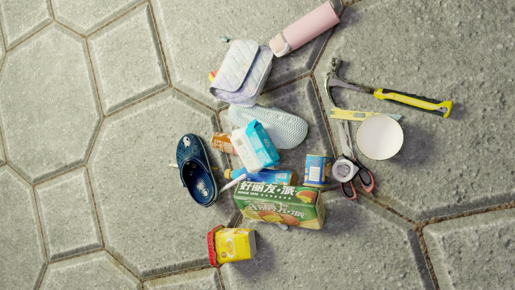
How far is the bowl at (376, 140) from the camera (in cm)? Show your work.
Edges: (355, 137), (403, 137)
Actual size parallel to the image plane ≈ 12.4 cm
Size in the image = 403 - 355 = 48 px
Focal length ≈ 370 px
Depth = focal length × actual size / size in the image = 370 × 12.4 / 48 = 95.6 cm
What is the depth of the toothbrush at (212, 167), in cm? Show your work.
Edges: (168, 165), (217, 167)
Actual size parallel to the image plane ≈ 16.3 cm
Size in the image = √((217 - 168)² + (167 - 165)²) = 49 px
Depth = focal length × actual size / size in the image = 370 × 16.3 / 49 = 123.1 cm
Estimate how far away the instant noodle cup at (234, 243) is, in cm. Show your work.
Edges: (207, 245), (256, 245)
Actual size parallel to the image plane ≈ 14.4 cm
Size in the image = 256 - 207 = 49 px
Depth = focal length × actual size / size in the image = 370 × 14.4 / 49 = 108.7 cm
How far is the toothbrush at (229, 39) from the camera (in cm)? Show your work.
Edges: (219, 39), (268, 45)
Actual size parallel to the image plane ≈ 14.9 cm
Size in the image = √((268 - 219)² + (45 - 39)²) = 49 px
Depth = focal length × actual size / size in the image = 370 × 14.9 / 49 = 112.5 cm
